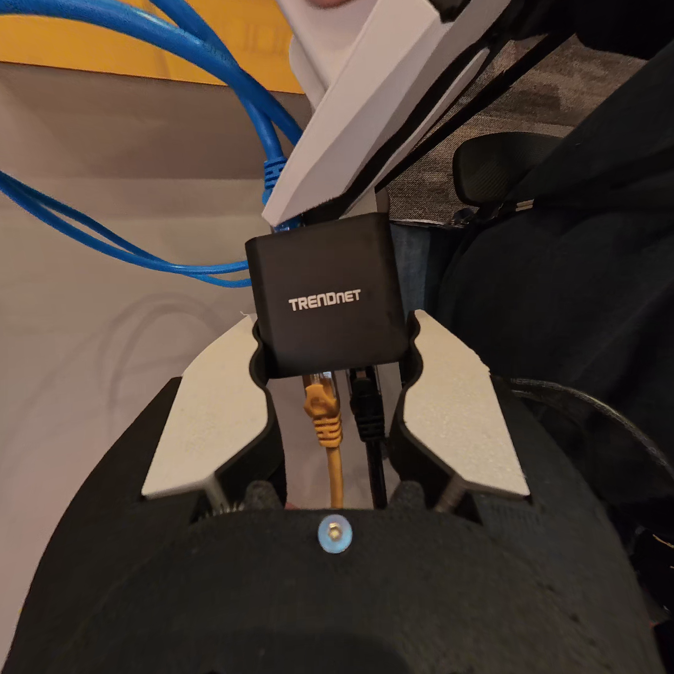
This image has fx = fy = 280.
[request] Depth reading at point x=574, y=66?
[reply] Approx. 1463 mm.
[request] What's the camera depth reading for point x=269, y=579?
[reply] Approx. 44 mm.
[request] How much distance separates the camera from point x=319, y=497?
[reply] Approx. 322 mm.
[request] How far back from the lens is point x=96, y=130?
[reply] Approx. 247 mm.
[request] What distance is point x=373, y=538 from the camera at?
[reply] Approx. 48 mm.
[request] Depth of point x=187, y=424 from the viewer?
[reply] Approx. 73 mm.
